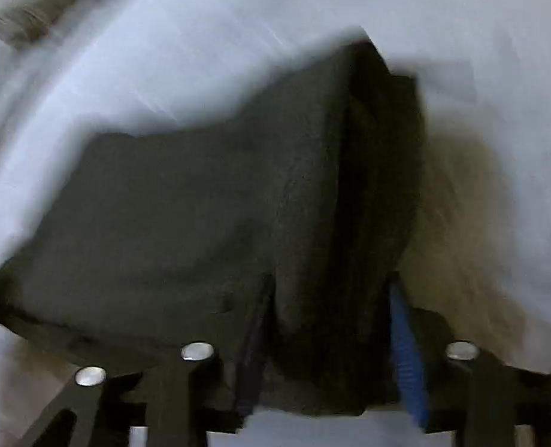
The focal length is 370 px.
point [493, 264] observed depth: 13 centimetres
depth to point [354, 163]: 14 centimetres
point [537, 314] / point [460, 410] distance: 8 centimetres
